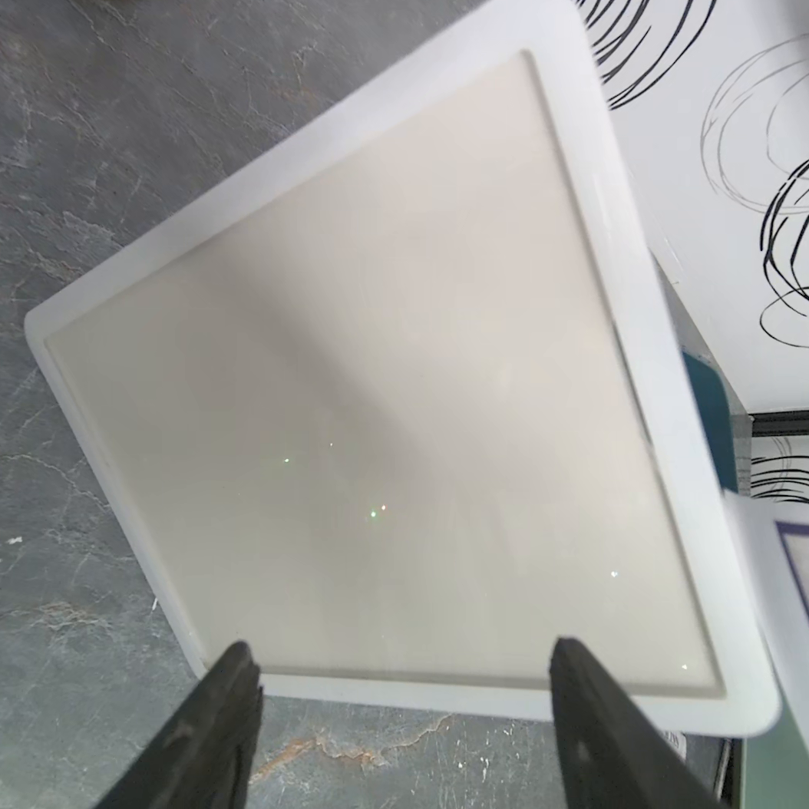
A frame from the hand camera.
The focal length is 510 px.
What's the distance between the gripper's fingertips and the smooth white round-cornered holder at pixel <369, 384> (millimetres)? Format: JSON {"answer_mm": 65}
